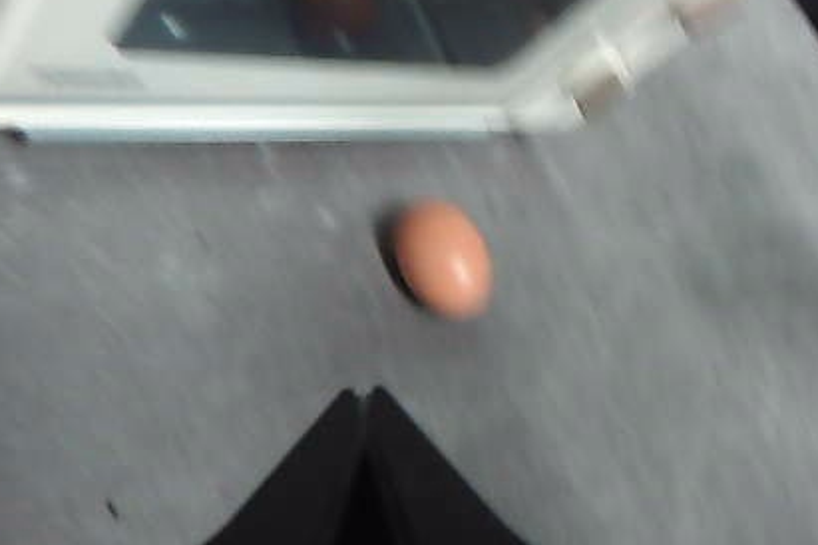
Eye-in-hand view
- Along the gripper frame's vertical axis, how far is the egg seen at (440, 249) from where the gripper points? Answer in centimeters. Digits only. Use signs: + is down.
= 10.6
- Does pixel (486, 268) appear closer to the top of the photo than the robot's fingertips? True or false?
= true
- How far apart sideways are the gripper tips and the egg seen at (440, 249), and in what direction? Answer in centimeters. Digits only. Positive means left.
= -3.5
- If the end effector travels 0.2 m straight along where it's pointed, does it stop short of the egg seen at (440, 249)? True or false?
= true
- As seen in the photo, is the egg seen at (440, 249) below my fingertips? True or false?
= false
